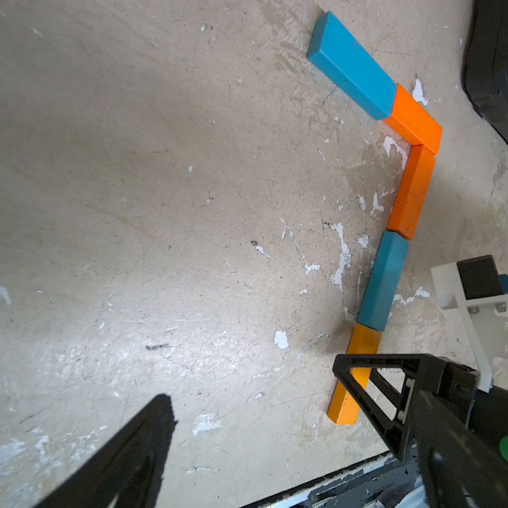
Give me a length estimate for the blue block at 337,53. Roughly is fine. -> 4 inches
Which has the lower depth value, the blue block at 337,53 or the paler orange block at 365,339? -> The blue block
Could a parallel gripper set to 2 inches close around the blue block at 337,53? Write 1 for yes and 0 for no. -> 1
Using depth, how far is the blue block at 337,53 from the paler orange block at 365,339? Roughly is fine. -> 9 inches
